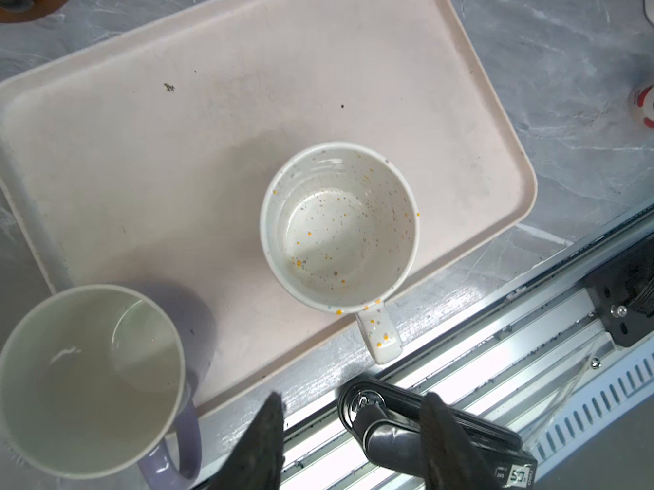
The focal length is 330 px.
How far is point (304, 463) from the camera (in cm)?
26.1
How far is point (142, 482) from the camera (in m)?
0.240
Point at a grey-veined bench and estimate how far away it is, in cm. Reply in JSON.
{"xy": [555, 41], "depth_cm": 32.9}
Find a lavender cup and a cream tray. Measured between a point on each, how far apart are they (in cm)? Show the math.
Lavender cup: pixel (89, 379), depth ≈ 20.9 cm
Cream tray: pixel (226, 92), depth ≈ 27.1 cm
Difference across the image ≈ 20.6 cm
Depth difference = 27.1 - 20.9 = 6.2 cm
Total distance = √(difference across the image² + depth difference²) = √(20.6² + 6.2²) = 21.5 cm
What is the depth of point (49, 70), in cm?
24.3
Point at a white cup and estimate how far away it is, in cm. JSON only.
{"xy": [339, 225], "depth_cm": 26.9}
